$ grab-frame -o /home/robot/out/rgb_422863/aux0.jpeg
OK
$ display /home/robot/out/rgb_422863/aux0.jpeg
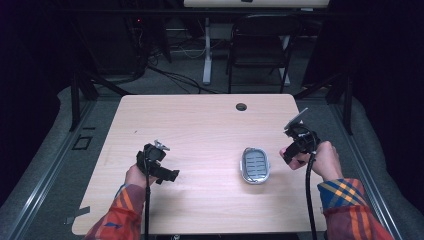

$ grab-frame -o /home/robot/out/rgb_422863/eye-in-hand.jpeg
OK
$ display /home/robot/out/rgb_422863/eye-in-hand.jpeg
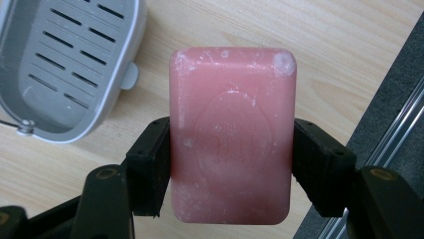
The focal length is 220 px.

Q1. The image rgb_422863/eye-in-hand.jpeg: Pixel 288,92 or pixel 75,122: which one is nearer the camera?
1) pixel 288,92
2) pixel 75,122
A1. 1)

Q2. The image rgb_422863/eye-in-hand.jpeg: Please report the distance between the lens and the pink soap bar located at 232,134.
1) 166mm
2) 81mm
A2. 2)

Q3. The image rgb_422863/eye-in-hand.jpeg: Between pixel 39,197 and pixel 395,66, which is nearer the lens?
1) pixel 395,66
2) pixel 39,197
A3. 2)

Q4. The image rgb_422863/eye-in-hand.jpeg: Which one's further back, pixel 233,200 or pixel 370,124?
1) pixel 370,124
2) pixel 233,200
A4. 1)

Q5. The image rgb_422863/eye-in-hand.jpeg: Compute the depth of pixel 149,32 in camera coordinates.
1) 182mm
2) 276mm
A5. 1)

